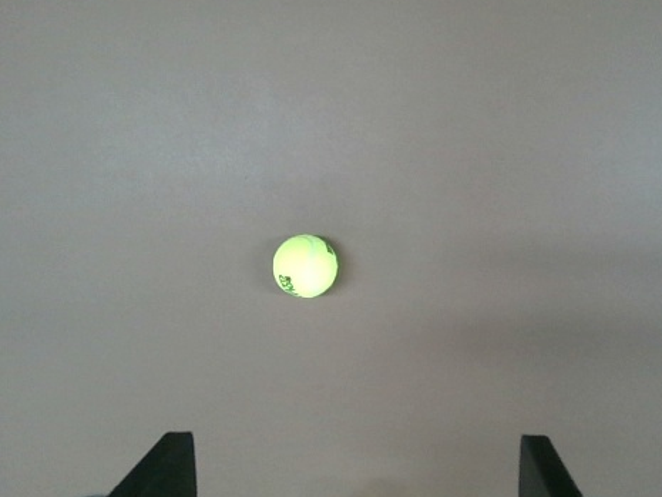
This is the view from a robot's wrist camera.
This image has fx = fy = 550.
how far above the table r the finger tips 18.5 inches
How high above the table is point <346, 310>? 0.0 inches
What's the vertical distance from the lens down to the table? 24.6 inches
